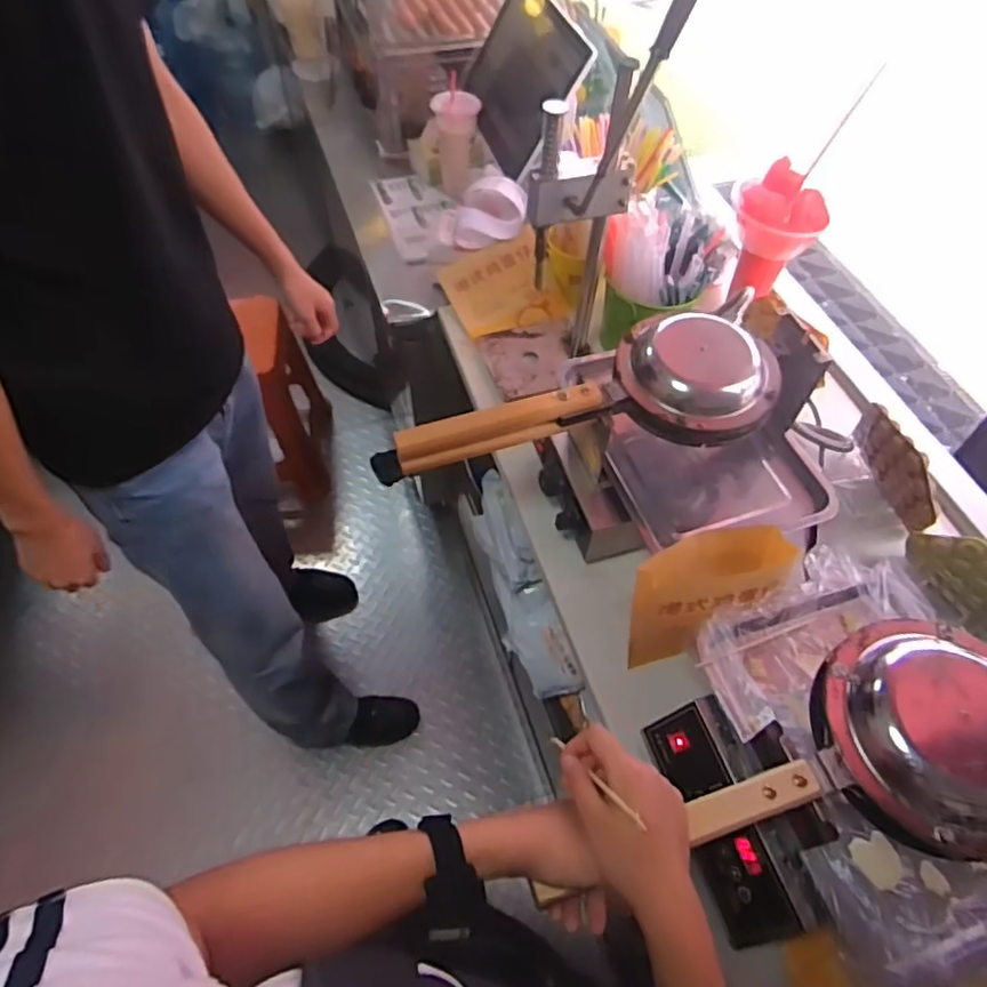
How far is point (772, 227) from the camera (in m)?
1.013
